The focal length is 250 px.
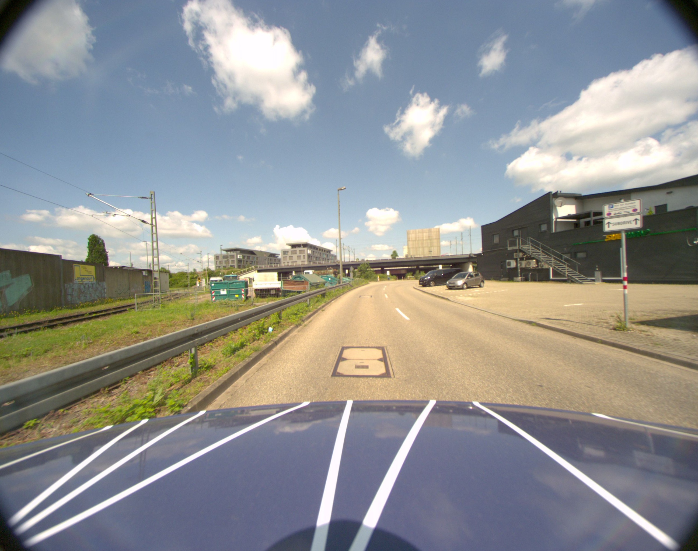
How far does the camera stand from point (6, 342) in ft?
28.7

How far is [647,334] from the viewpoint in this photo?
606 centimetres

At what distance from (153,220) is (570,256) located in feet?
109

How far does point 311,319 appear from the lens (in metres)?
9.42

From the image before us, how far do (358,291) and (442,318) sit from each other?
2018 cm

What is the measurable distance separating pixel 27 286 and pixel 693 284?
41.3 m

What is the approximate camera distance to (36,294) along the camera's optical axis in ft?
51.3

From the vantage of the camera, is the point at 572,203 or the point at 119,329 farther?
the point at 572,203

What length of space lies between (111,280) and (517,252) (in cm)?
4276

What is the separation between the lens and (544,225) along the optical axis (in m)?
24.4

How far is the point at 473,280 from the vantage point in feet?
70.8

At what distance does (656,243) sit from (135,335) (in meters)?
29.7

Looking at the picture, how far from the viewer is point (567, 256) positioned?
22.5 meters

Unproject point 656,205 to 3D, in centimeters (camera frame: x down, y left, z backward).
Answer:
(-563, -2377, -1902)

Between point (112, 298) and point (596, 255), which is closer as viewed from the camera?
point (596, 255)

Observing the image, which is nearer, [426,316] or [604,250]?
[426,316]

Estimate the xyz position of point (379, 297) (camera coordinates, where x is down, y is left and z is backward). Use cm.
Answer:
(155, -231, -1963)

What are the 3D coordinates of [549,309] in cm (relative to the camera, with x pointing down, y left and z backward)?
(134, -858, -1056)

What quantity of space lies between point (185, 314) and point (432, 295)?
1667cm

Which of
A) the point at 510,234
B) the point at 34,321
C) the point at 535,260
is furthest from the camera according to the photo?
the point at 510,234

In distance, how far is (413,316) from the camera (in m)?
10.3

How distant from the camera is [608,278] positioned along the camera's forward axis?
19472 millimetres

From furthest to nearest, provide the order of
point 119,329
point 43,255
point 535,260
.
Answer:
1. point 535,260
2. point 43,255
3. point 119,329
